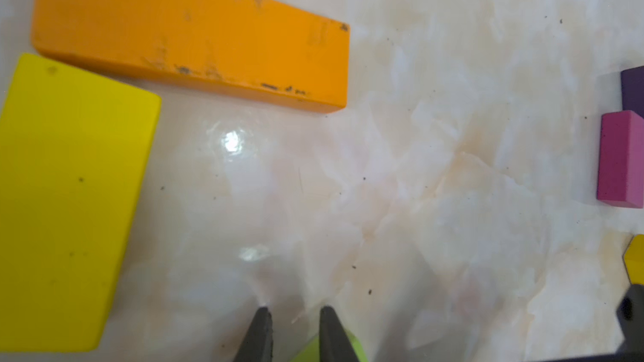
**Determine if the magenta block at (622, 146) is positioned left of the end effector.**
No.

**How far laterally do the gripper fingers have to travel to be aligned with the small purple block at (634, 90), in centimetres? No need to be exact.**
26 centimetres to the right, more or less.

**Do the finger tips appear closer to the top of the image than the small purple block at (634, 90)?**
No.

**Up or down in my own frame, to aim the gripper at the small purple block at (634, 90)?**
It's up.

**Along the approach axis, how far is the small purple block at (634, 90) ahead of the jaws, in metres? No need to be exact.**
About 0.16 metres, forward only.

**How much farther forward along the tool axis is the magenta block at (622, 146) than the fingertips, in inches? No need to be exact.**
Approx. 5 inches.

